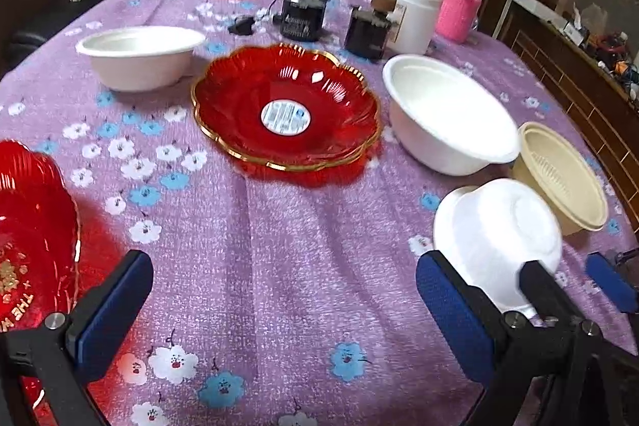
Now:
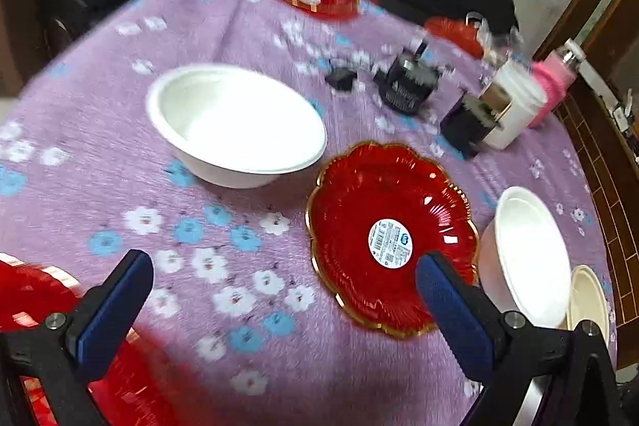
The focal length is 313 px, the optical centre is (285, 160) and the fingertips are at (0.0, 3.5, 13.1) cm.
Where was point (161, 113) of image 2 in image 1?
[84, 47]
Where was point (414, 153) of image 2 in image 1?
[297, 49]
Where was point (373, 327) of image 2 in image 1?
[270, 174]
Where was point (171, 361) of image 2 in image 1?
[82, 217]
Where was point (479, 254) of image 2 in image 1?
[389, 117]
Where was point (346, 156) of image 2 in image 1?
[228, 57]
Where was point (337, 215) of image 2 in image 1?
[226, 100]
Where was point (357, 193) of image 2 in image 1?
[245, 84]
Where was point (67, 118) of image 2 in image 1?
[26, 87]
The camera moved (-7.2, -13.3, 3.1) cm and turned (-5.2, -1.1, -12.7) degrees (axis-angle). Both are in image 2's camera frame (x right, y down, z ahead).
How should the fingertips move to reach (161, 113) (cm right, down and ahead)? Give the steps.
Same point in image 1: (84, 47)
Lens distortion: too large to triangulate
Depth by eye ≈ 19.6 cm
Right of the camera ≈ -8.3 cm
Down from the camera ≈ -3.1 cm
Offset = (right, down, depth) − fingertips = (-8.3, -3.1, 19.6) − (0.0, 3.5, 13.1) = (-8.3, -6.6, 6.5) cm
Between the fingers? no
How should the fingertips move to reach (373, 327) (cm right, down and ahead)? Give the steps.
Same point in image 1: (270, 174)
Lens distortion: too large to triangulate
Depth by eye ≈ 18.1 cm
Right of the camera ≈ 5.8 cm
Down from the camera ≈ 11.1 cm
Offset = (right, down, depth) − fingertips = (5.8, 11.1, 18.1) − (0.0, 3.5, 13.1) = (5.8, 7.6, 5.0) cm
Between the fingers? no
